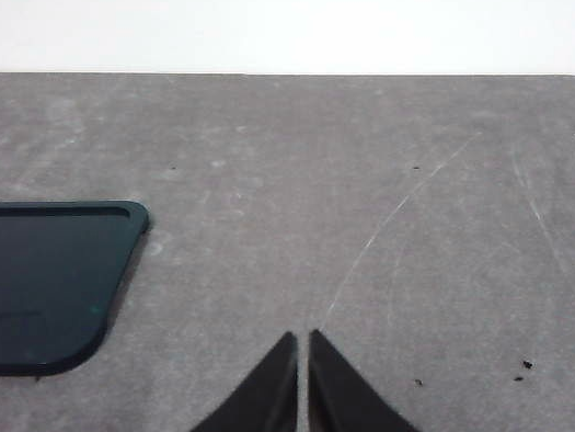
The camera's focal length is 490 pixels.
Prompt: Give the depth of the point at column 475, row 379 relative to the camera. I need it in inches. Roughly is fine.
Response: 10 in

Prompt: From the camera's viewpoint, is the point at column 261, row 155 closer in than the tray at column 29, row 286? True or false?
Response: False

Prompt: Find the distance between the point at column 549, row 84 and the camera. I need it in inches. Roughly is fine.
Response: 26 in

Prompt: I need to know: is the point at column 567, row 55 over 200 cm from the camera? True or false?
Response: False

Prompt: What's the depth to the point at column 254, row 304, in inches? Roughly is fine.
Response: 12 in

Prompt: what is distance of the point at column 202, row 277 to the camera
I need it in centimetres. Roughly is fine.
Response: 32 cm

